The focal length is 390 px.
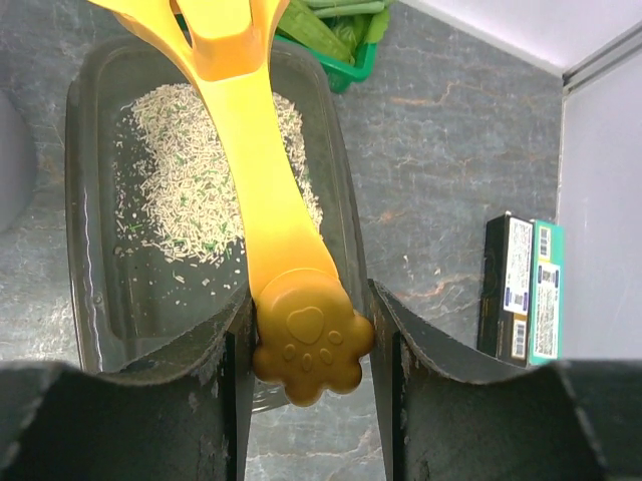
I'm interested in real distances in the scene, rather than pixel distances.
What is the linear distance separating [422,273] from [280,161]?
0.408 metres

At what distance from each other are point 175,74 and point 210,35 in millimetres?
367

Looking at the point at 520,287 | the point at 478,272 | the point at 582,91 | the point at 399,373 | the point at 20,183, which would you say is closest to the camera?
the point at 399,373

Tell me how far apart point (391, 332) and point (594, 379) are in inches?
2.65

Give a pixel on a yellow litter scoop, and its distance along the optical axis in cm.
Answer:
(264, 190), 12.0 cm

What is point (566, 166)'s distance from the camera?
61.2 centimetres

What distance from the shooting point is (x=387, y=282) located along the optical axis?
1.573 feet

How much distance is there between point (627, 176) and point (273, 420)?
0.563 metres

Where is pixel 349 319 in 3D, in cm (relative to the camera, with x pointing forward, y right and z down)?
(11.9, 0.9, 2.4)

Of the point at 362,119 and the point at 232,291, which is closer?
the point at 232,291

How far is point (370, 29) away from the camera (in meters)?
0.469

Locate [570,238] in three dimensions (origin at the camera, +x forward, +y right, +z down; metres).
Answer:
(0.589, 0.380, -0.003)

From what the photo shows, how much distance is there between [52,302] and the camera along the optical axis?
372 millimetres

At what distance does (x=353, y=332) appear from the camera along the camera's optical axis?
119 millimetres

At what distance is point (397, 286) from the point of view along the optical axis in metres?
0.483

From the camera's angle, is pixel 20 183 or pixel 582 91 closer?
pixel 20 183

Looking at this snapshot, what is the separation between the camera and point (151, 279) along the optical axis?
0.399 m

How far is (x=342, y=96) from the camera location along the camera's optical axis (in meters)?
0.512
